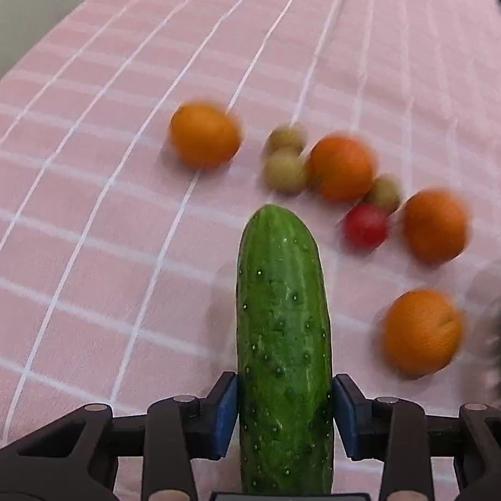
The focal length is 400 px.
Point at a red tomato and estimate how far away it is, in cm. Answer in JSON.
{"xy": [364, 226], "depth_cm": 23.0}
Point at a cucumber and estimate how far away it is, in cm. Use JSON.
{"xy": [283, 319], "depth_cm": 13.0}
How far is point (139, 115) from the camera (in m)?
0.244
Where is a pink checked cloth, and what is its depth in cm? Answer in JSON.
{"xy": [57, 268], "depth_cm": 18.8}
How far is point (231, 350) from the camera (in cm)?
19.8
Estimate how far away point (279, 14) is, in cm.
34.5
